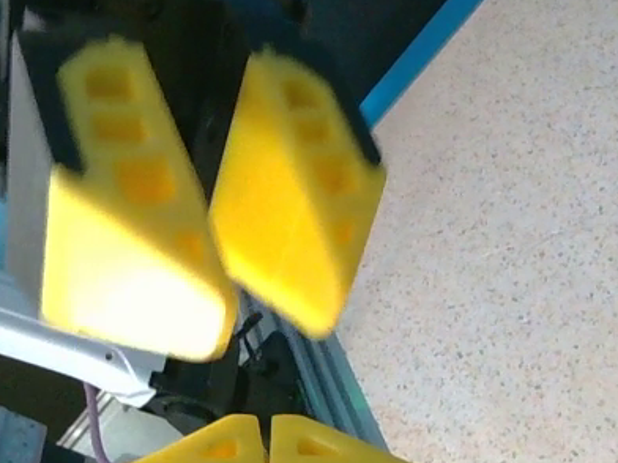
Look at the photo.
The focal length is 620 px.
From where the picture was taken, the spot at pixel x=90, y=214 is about 9.9 centimetres away.
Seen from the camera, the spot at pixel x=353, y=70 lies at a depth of 76.6 centimetres.
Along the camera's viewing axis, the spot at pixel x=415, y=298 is 53.0 centimetres out.
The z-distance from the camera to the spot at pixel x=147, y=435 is 69.3 centimetres.
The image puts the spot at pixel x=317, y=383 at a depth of 56.5 centimetres.
